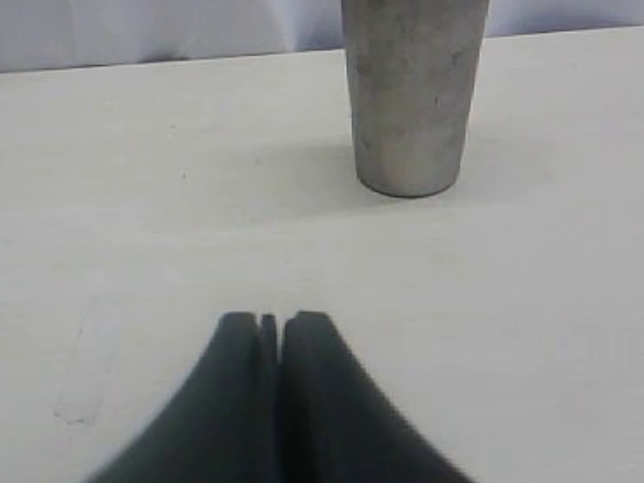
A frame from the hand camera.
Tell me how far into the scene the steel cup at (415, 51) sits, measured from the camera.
43.6cm

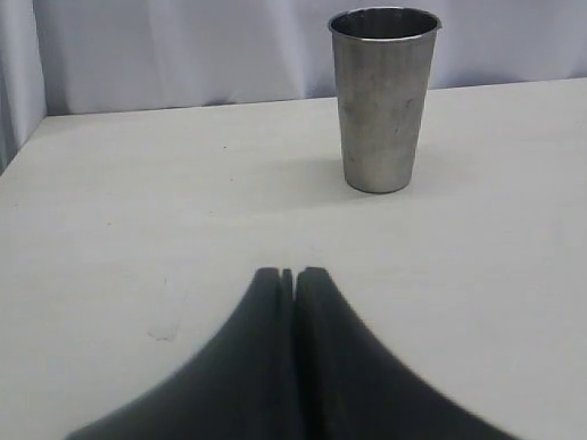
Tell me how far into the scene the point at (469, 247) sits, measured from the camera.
42.5cm

